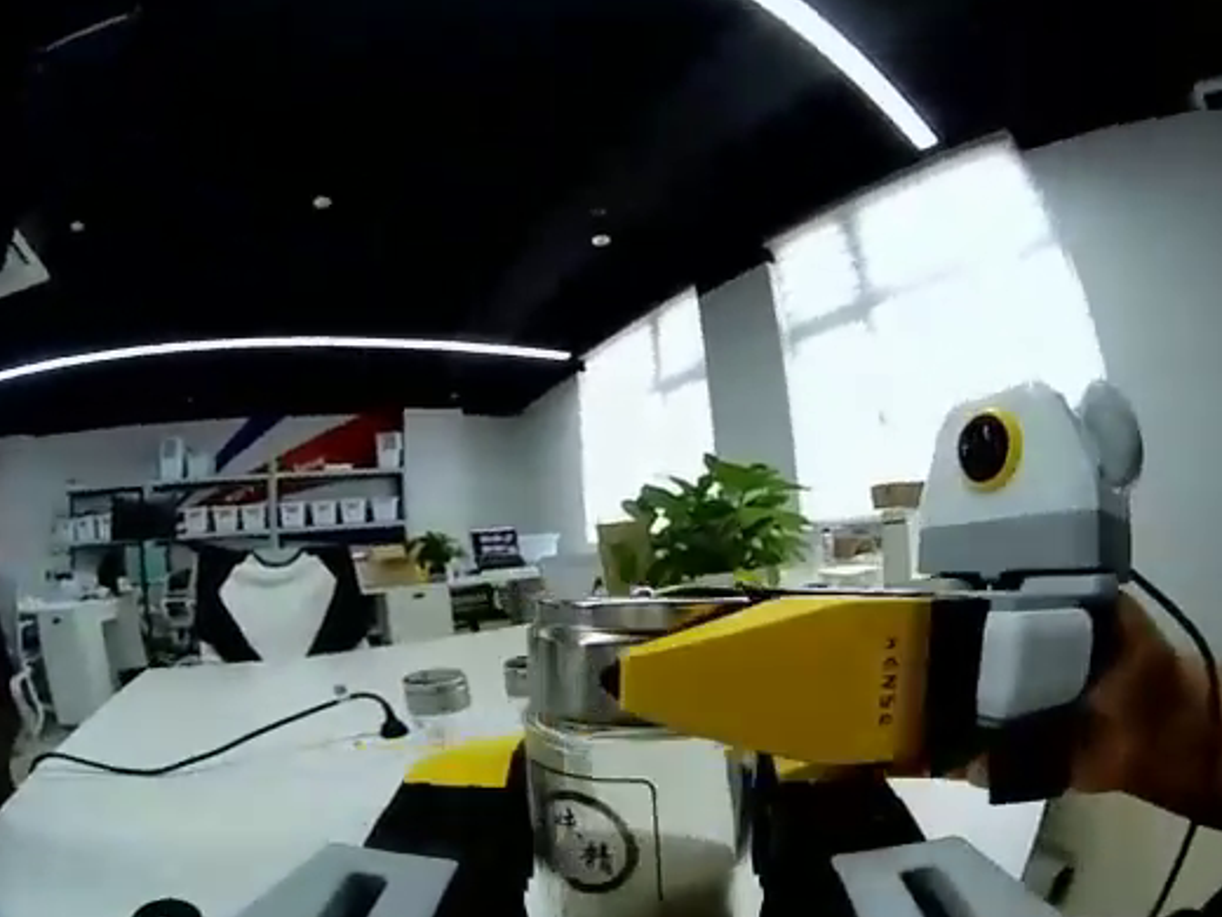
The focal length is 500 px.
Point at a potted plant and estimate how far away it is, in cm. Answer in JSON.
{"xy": [732, 523], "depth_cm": 92.7}
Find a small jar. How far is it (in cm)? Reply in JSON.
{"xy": [638, 805], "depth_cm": 7.7}
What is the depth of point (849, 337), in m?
2.396
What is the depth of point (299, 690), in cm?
68.0
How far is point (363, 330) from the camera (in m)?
3.501
